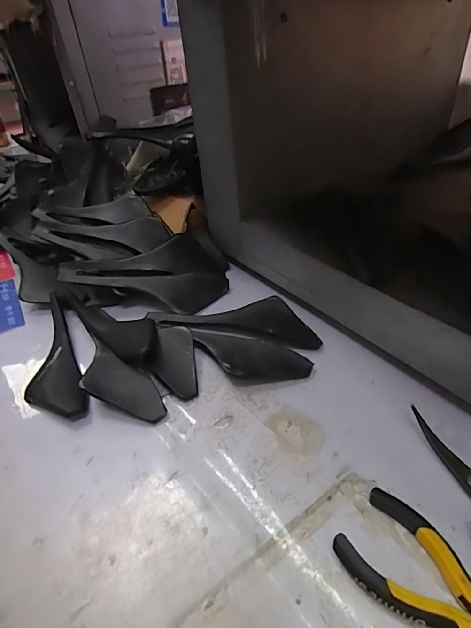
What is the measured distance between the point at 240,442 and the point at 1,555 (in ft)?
0.692

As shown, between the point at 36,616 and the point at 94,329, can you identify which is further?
the point at 94,329

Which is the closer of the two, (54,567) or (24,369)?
(54,567)

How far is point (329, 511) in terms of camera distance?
0.297m

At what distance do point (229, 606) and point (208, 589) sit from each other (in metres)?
0.019

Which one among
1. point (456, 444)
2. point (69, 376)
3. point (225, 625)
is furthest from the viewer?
point (69, 376)

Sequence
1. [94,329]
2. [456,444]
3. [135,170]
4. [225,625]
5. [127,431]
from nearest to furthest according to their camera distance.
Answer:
[225,625]
[456,444]
[127,431]
[94,329]
[135,170]

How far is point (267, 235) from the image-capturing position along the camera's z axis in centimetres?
52.7

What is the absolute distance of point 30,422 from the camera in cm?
39.7

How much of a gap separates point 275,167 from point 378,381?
355 millimetres

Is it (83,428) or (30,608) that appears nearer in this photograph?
(30,608)

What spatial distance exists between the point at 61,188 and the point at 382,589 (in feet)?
2.324

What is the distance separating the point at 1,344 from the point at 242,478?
0.389m

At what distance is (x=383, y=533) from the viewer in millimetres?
281

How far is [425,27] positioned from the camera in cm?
56.9

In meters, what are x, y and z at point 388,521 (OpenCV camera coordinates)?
(0.119, 0.162, 0.288)

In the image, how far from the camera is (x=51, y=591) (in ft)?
0.875

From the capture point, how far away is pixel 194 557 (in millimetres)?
279

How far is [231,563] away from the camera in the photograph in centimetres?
27.3

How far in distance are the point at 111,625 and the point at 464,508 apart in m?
0.274

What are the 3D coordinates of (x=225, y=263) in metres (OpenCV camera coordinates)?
(-0.016, -0.083, 0.620)

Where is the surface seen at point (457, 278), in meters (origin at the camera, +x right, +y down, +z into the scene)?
(0.214, -0.034, 0.361)

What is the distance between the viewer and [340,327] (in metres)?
0.466
